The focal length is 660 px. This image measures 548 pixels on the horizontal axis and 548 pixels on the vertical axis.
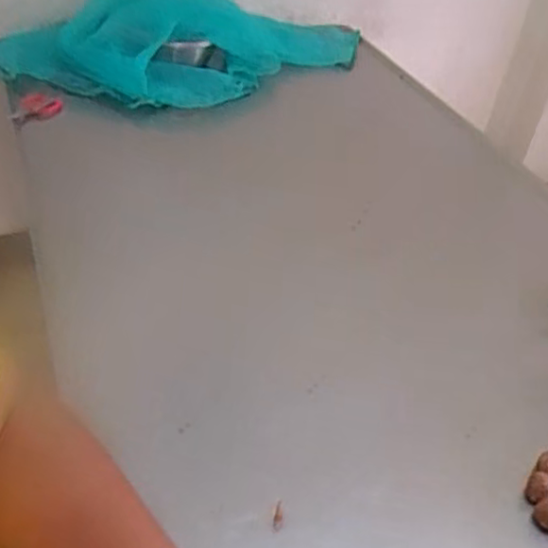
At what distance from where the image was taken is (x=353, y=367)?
1235 mm

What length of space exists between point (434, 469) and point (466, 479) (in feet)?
0.138

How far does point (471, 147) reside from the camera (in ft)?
5.508

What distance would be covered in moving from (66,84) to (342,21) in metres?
0.827

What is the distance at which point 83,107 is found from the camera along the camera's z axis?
5.018 feet

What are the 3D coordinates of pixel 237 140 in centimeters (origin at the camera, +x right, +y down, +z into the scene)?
(-8.7, -31.9, 157.7)

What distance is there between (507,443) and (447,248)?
0.970m

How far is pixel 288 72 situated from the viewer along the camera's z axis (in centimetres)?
170.9

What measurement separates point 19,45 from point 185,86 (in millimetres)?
391

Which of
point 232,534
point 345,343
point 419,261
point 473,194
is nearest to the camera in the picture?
point 232,534

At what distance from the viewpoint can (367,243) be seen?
205.5 centimetres

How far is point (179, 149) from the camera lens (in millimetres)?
1537

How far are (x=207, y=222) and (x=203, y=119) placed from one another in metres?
0.245

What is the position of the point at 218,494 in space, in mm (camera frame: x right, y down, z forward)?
(-68, 273, 832)

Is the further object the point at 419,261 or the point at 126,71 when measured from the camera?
the point at 419,261

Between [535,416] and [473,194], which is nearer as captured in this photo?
[535,416]

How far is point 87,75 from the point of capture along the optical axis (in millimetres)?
1514

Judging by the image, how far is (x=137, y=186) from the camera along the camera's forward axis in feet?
5.149

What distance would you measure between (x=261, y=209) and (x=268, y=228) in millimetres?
49

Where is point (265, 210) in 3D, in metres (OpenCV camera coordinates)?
(-0.019, -0.151, 1.566)

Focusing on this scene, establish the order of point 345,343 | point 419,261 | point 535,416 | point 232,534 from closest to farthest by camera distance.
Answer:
point 232,534, point 535,416, point 345,343, point 419,261

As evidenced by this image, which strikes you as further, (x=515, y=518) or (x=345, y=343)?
(x=345, y=343)

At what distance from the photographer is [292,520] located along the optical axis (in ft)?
2.599
